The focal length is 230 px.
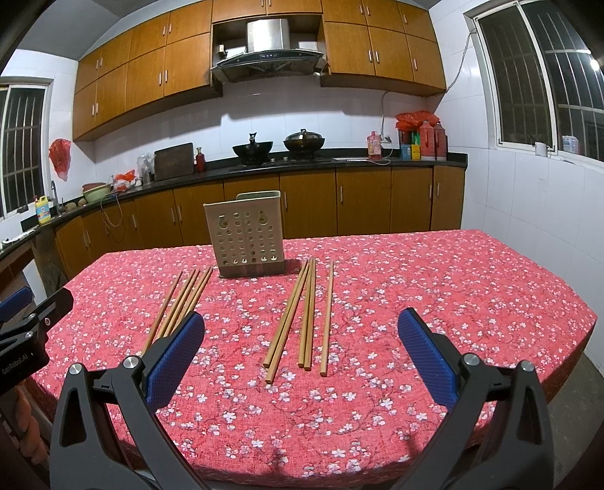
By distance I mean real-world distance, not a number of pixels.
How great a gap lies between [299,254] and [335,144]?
1.732 meters

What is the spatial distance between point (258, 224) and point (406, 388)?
322 millimetres

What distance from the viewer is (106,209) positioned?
1377mm

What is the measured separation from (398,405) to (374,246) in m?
0.382

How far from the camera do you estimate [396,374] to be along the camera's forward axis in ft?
0.659

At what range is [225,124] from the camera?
1.788m

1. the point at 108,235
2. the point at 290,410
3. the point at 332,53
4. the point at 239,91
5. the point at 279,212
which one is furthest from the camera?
the point at 239,91

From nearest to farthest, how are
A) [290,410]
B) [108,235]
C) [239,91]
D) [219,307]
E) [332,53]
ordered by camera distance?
[290,410] → [219,307] → [332,53] → [108,235] → [239,91]

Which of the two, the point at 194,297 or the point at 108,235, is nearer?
the point at 194,297

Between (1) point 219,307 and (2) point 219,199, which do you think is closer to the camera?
(1) point 219,307

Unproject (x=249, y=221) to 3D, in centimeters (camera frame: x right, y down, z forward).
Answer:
(-8.7, -4.0, 38.2)

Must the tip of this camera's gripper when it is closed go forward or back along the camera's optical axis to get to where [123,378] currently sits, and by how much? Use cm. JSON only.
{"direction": "back", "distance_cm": 7.9}

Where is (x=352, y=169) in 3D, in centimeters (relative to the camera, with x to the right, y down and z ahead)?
(34.1, -50.4, 148.7)

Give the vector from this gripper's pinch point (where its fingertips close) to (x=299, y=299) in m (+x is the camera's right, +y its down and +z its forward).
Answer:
(-0.004, 0.046, 0.215)

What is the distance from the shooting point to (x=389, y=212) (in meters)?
1.618

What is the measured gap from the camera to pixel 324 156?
195.6 centimetres

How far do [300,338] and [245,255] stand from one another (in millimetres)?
194

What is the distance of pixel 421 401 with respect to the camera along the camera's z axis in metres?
0.163

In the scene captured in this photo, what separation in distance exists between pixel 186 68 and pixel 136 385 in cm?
203.6

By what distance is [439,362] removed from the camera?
66 mm

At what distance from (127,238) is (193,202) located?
2.286ft

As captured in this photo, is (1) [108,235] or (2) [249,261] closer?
(2) [249,261]

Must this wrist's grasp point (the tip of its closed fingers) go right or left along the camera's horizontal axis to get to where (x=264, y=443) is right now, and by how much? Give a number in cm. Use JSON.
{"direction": "left", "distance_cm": 3.3}

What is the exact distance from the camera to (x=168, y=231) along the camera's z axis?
151.1cm

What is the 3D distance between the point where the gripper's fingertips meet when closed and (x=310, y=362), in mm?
134

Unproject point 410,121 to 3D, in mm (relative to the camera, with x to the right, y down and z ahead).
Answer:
(972, -1109, 1713)

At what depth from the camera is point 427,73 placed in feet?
4.574
